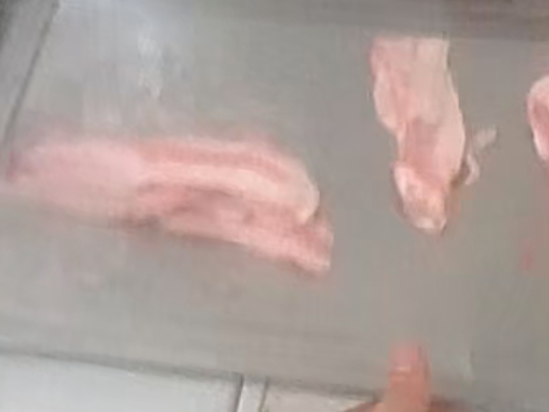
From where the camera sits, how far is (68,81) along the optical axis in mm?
712

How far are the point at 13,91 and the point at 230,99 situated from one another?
13.5cm

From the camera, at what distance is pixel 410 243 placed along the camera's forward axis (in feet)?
2.106

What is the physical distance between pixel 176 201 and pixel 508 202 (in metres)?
0.194

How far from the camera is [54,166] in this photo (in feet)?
2.213

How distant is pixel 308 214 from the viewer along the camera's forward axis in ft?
2.100

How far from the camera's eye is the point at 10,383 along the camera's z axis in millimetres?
592

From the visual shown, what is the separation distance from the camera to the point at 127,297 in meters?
0.626

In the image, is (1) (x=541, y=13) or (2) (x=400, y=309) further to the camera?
(1) (x=541, y=13)

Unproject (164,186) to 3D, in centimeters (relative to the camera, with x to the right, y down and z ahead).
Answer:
(-6.3, -1.1, 65.0)

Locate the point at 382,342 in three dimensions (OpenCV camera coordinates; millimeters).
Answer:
(58, 74, 609)

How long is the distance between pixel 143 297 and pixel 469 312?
7.13 inches

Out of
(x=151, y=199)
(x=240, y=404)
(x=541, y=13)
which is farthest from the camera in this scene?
(x=541, y=13)

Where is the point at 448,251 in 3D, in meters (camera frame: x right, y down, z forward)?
(0.099, 0.026, 0.642)

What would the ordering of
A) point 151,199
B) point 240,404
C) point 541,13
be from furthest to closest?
1. point 541,13
2. point 151,199
3. point 240,404

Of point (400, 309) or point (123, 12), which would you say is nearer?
point (400, 309)

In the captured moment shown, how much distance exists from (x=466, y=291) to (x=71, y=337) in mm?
220

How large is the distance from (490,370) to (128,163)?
24.1cm

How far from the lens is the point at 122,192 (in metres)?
0.659

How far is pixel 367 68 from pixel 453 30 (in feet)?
0.217

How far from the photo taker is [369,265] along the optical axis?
632 mm

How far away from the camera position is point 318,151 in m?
0.685

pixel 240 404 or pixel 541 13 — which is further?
pixel 541 13
